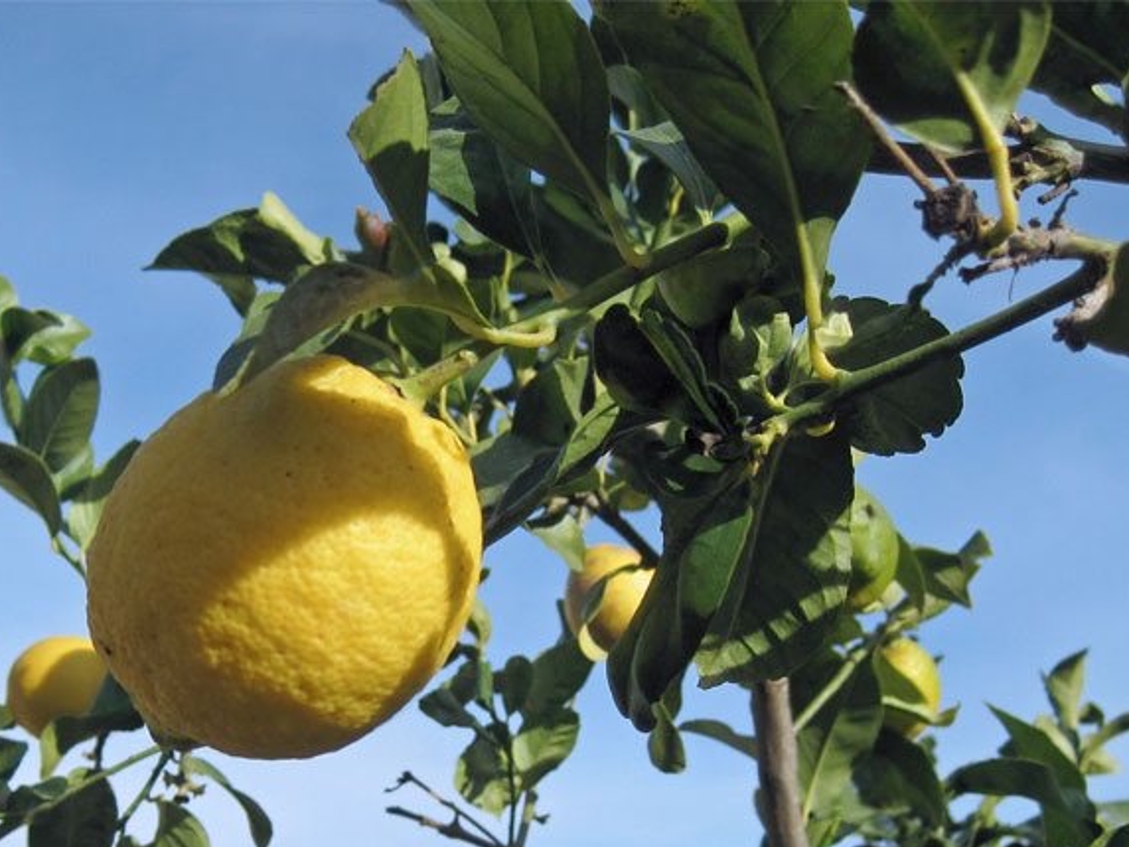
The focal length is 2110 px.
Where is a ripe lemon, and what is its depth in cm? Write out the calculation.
Position in the image: (287, 561)
Opposite edges: (141, 711), (429, 419)
Size in pixels = √((429 − 141)² + (711 − 419)²) = 410 px
Real size ≈ 7.6 cm
Distance = focal length × real size ÷ size in pixels = 2110 × 7.6 ÷ 410 = 39.1 cm
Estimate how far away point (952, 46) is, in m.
0.36
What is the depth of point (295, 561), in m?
0.39
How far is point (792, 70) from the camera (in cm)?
37.3
